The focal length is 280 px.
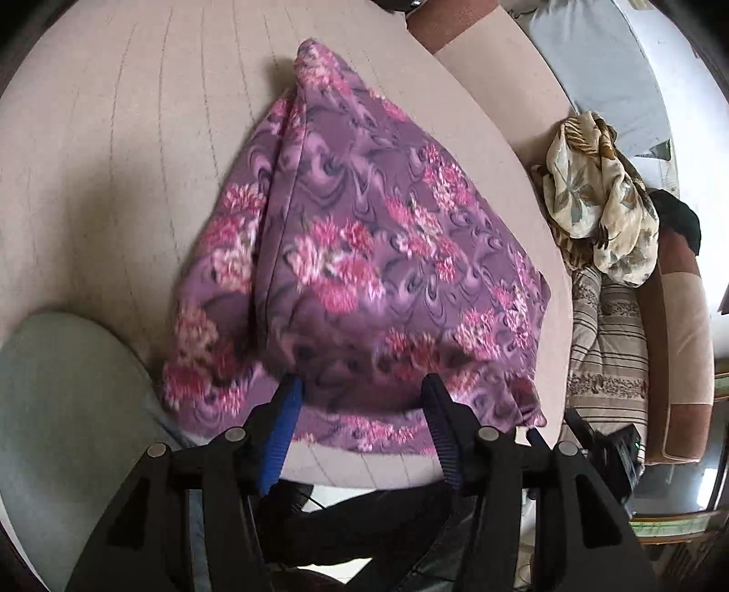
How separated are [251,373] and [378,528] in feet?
1.16

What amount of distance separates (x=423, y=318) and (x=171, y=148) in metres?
0.19

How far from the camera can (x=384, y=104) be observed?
192 mm

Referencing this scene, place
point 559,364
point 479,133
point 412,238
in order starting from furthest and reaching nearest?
point 559,364
point 479,133
point 412,238

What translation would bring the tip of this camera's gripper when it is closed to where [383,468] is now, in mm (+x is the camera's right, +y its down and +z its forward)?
(17, 98, 70)

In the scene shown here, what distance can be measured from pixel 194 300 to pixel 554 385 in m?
0.64

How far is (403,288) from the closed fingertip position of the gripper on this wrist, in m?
0.06

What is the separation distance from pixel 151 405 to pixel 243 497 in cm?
10.0

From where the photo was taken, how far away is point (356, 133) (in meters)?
0.16

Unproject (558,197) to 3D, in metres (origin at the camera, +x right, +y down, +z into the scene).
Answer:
(0.446, -0.245, 0.494)

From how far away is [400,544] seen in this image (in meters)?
0.27

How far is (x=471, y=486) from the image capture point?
0.198ft

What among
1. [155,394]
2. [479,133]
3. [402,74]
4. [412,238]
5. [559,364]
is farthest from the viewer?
[559,364]

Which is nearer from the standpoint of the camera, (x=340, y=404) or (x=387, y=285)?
(x=340, y=404)

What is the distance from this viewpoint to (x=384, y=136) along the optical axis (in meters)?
0.18

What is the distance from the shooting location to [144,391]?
0.11m

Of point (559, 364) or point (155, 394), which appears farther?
point (559, 364)

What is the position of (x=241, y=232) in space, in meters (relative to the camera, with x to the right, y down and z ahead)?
(-0.063, -0.038, 0.133)

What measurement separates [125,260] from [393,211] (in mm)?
161

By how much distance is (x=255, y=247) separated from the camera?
137mm

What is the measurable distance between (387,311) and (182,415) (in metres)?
0.12

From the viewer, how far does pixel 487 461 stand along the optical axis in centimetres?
6.4

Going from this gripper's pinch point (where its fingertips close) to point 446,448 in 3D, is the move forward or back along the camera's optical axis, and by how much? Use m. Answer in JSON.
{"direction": "back", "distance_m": 0.051}

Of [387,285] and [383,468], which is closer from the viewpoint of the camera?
[387,285]

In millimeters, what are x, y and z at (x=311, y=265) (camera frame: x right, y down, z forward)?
(-25, -20, 135)

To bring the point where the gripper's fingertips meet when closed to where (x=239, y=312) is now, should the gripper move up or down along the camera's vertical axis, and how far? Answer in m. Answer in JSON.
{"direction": "up", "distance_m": 0.031}

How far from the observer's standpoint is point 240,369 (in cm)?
12.7
